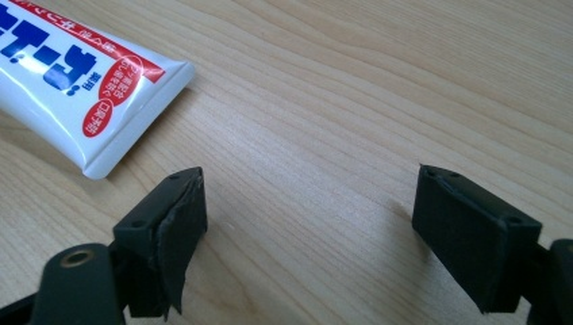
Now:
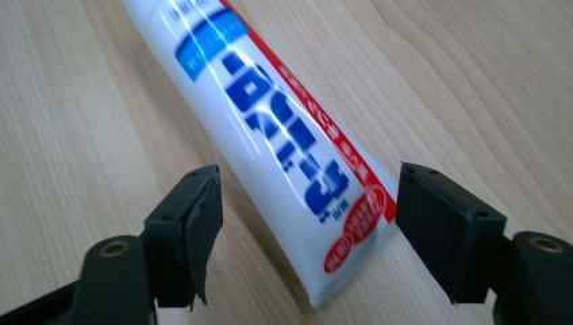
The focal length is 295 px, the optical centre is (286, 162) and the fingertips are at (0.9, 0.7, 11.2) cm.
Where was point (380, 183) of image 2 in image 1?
[133, 53]
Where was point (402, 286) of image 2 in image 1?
[202, 141]
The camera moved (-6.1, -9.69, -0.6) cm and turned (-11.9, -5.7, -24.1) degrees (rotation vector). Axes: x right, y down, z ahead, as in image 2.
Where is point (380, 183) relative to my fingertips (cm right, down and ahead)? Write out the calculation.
Match in image 1: (133, 53)
Lens distortion: small
With the camera's turn undone = (133, 53) rotated by (11.9, 5.7, 24.1) degrees = (226, -70)
Disparity in y = -70 - 183 = -253 px
Pixels from centre = -70 - 162 = -232 px
Depth = (focal length * move down - pixels from centre * move ahead) / disparity = (295 * (-9.69) - (-232) * (-0.6)) / (-253) = (-2858.55 - 139.2) / (-253) = -2997.75 / (-253) = 11.8 cm
Right of the camera = (x - centre x) * depth / focal length = (380 - 286) * 11.8 / 295 = 3.8 cm
Down from the camera = (y - centre y) * depth / focal length = (183 - 162) * 11.8 / 295 = 0.8 cm
From the fingertips = (right, down, depth) - fingertips = (3.8, 0.8, 11.8) - (0.9, 0.7, 11.2) = (2.9, 0.1, 0.6) cm
Would the fingertips close on that exact spot? maybe
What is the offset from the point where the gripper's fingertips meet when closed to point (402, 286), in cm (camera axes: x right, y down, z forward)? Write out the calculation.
Match in image 1: (202, 141)
Lens distortion: small
With the camera's turn undone = (202, 141) rotated by (11.9, 5.7, 24.1) degrees = (258, 53)
Disparity in y = 53 - 286 = -233 px
Pixels from centre = 53 - 162 = -109 px
Depth = (focal length * move down - pixels from centre * move ahead) / disparity = (295 * (-9.69) - (-109) * (-0.6)) / (-233) = (-2858.55 - 65.4) / (-233) = -2923.95 / (-233) = 12.5 cm
Right of the camera = (x - centre x) * depth / focal length = (402 - 286) * 12.5 / 295 = 4.9 cm
Down from the camera = (y - centre y) * depth / focal length = (286 - 162) * 12.5 / 295 = 5.3 cm
From the fingertips = (right, down, depth) - fingertips = (4.9, 5.3, 12.5) - (0.9, 0.7, 11.2) = (4.0, 4.6, 1.3) cm
Would the fingertips close on that exact spot? no
